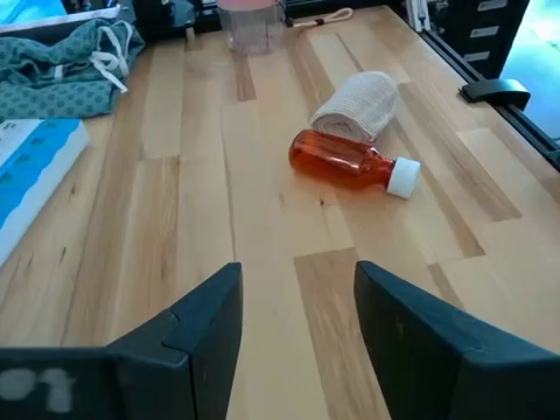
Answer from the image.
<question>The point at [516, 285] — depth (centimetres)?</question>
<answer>I'd estimate 25.4 centimetres.</answer>
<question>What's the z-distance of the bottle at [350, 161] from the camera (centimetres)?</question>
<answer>About 31.5 centimetres.</answer>
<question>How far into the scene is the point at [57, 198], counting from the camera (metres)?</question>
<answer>0.346 metres, roughly.</answer>
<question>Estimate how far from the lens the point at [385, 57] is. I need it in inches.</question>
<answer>19.2 inches or so.</answer>
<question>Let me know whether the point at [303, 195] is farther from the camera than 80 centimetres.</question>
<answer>nope</answer>
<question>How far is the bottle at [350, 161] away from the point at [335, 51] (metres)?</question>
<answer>approx 0.258 metres</answer>
